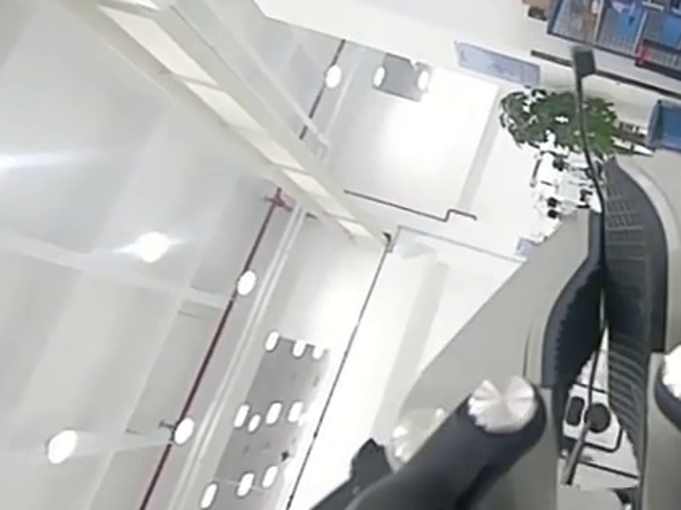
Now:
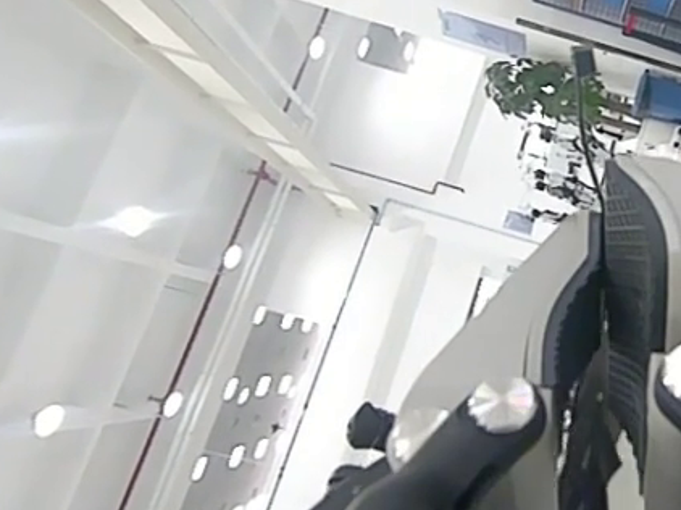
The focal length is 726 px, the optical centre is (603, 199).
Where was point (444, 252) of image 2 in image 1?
[456, 279]
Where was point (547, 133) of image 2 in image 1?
[560, 161]
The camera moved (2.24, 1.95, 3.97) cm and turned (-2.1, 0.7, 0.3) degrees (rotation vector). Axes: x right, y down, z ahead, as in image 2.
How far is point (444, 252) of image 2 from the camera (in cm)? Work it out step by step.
Match in image 1: (456, 279)
Lens distortion: small
Without the rotation = (456, 279) rotated by (2.1, -0.7, -0.3) degrees = (448, 253)
Parallax in x = 448 - 444 = 4 px, too small to triangulate
Depth ≈ 777.5 cm
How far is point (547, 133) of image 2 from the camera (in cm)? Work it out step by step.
Match in image 1: (560, 161)
Lens distortion: small
Without the rotation = (560, 161) rotated by (2.1, -0.7, -0.3) degrees = (551, 134)
Parallax in x = 551 - 547 = 4 px, too small to triangulate
Depth ≈ 706.3 cm
